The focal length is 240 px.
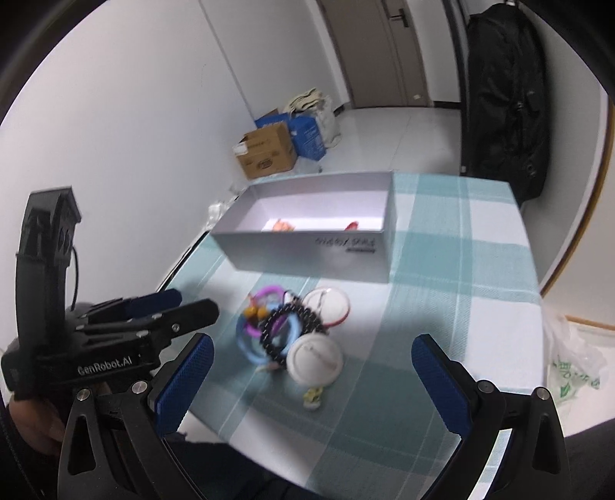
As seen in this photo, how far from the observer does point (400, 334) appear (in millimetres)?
174

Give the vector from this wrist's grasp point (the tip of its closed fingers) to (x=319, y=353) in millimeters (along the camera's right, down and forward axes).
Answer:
(3, 30, 44)

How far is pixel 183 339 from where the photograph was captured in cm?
23.0

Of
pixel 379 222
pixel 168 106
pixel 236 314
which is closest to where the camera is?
pixel 236 314

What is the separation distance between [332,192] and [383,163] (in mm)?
1111

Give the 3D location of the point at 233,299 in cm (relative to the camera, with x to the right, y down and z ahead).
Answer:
(-9.0, 3.6, 25.3)

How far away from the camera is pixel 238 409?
166 millimetres

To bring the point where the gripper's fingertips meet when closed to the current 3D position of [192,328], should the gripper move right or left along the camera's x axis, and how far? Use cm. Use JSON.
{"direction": "left", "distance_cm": 7.9}

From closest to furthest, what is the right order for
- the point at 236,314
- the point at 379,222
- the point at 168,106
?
1. the point at 236,314
2. the point at 379,222
3. the point at 168,106

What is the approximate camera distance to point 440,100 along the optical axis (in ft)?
5.350

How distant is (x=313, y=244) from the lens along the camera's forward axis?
0.650 ft

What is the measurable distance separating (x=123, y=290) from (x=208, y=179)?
0.673 m

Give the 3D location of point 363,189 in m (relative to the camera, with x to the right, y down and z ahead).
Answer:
(0.055, -0.085, 0.248)

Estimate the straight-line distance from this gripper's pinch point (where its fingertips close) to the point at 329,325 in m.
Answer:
0.068

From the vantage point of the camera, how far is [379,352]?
170 mm

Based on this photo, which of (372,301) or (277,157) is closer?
(372,301)

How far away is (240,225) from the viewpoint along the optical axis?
284 mm

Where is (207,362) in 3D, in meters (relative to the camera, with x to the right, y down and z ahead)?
(-0.048, 0.043, 0.094)

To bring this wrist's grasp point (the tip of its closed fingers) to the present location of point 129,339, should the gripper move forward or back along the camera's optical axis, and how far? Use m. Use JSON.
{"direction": "back", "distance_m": 0.043}

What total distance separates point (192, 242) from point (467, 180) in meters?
1.132

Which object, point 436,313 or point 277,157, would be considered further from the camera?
point 277,157

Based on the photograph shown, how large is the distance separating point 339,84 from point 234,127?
157.9cm

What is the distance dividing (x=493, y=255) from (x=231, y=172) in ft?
4.147

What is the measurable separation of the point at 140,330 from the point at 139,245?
0.972 m

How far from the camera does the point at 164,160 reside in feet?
2.687

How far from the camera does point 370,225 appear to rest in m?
0.265

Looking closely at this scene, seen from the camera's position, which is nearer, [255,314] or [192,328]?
[192,328]
